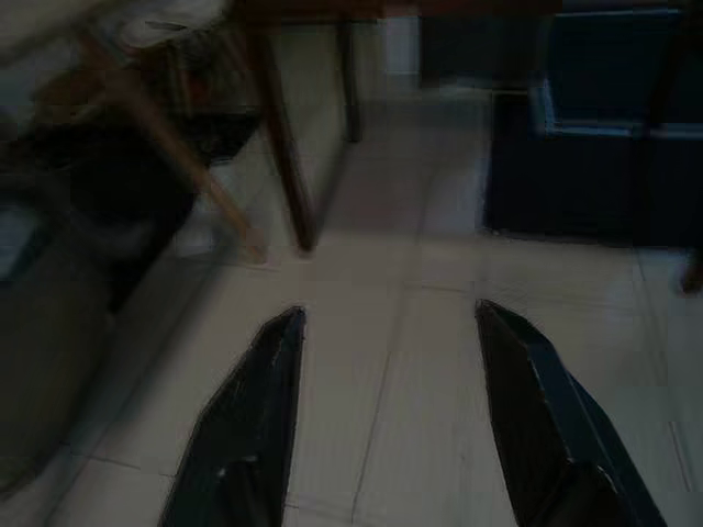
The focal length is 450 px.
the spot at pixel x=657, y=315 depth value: 96.3 cm
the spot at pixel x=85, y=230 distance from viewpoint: 105.4 cm
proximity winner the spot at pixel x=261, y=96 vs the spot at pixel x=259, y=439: the spot at pixel x=259, y=439
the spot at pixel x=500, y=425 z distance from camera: 9.1 cm
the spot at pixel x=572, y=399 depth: 7.4 cm
